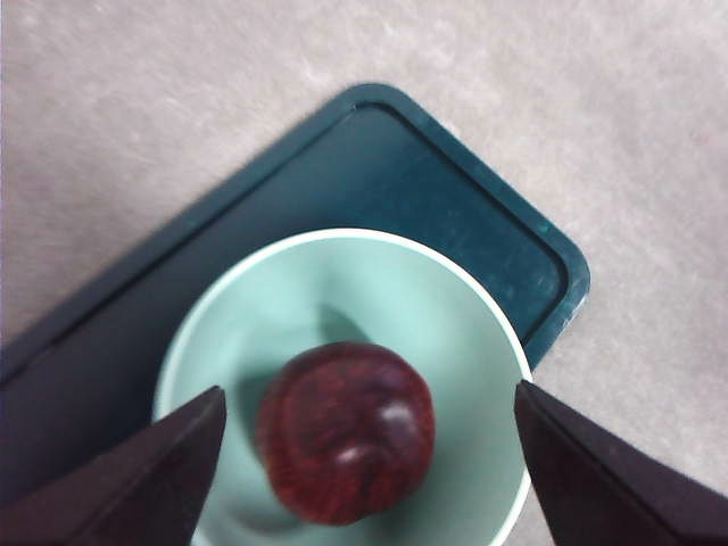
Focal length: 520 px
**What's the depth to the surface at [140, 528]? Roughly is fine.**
The surface at [140, 528] sits about 9 cm away.

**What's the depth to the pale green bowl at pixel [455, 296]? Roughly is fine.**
The pale green bowl at pixel [455, 296] sits about 20 cm away.

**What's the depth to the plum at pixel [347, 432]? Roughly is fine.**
The plum at pixel [347, 432] sits about 16 cm away.

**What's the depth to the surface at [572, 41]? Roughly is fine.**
The surface at [572, 41] sits about 33 cm away.

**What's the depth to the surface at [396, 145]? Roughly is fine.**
The surface at [396, 145] sits about 27 cm away.

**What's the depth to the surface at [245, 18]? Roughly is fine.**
The surface at [245, 18] sits about 28 cm away.

